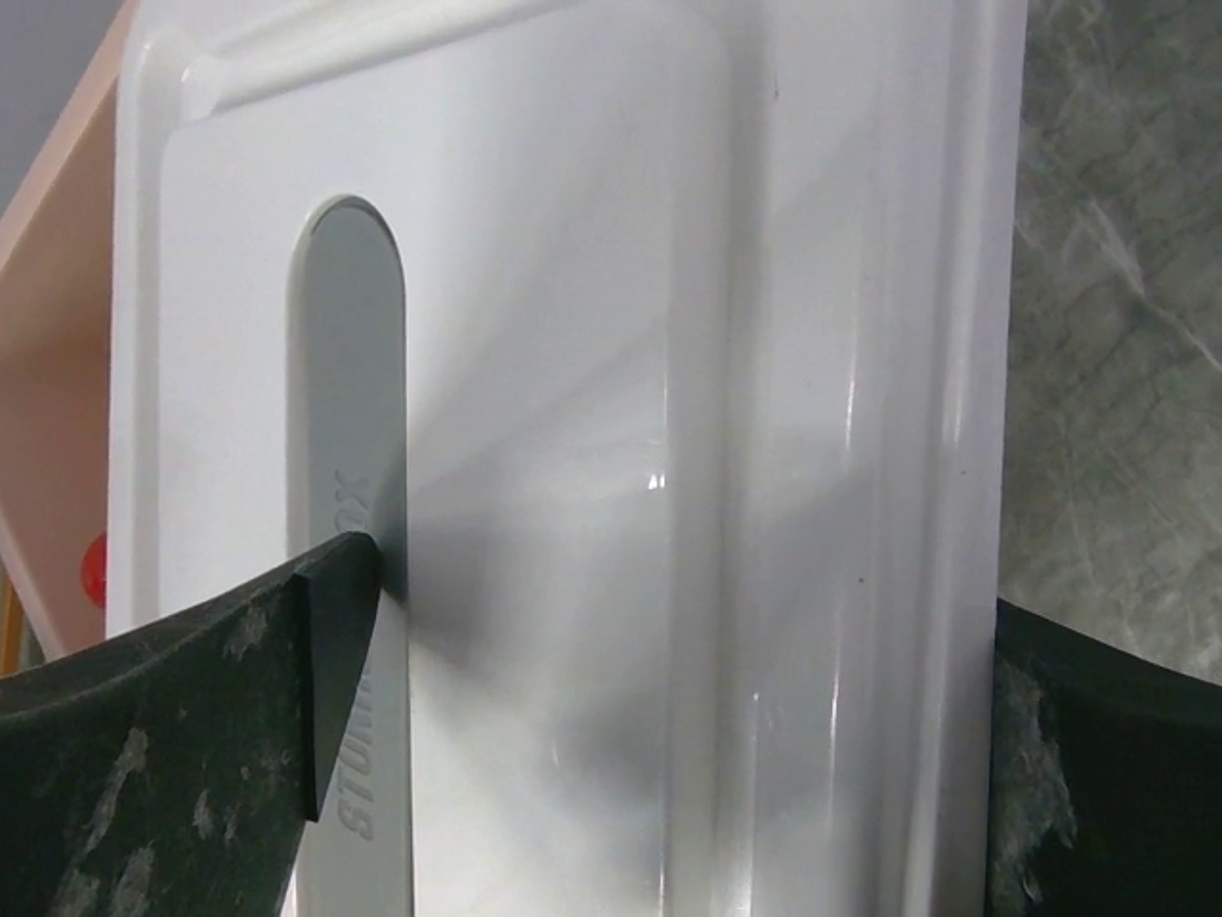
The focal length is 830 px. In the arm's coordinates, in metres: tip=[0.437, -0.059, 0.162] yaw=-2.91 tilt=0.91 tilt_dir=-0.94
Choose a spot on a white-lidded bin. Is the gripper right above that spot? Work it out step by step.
White-lidded bin: at (562, 256)
Spot straight below the gripper: (620, 558)
Error right in the picture ≈ 0.004 m
Error up in the picture ≈ 0.049 m
Picture right, in the arm's axes = (cos(yaw), sin(yaw)) = (cos(-2.91), sin(-2.91)) = (-0.973, -0.230)
Picture up, in the arm's axes = (-sin(yaw), cos(yaw)) = (0.230, -0.973)
Move = error right × picture right + error up × picture up = 0.004 × (-0.973, -0.230) + 0.049 × (0.230, -0.973) = (0.007, -0.049) m
New position = tip + move = (0.437, -0.059) + (0.007, -0.049) = (0.444, -0.108) m
Distance to move = √(0.007² + (-0.049)²) = 0.049 m
Lined up (within 0.02 m)? 0.049 ≥ 0.02, so no
